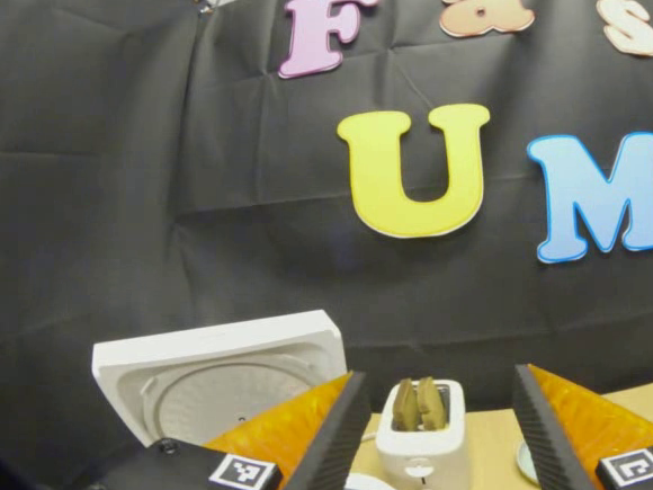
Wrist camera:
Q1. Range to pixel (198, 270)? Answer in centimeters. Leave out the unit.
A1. 100.3

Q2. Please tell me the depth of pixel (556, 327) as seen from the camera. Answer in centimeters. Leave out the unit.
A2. 70.0

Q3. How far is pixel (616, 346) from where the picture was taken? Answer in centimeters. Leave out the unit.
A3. 63.6

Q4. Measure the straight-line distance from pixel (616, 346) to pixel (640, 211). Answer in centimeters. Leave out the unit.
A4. 39.1

